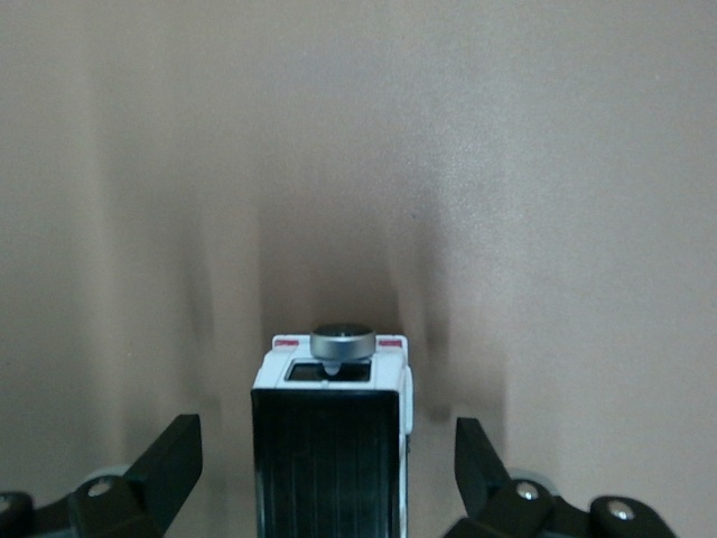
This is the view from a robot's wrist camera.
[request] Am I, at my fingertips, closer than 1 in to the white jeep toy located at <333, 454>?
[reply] nope
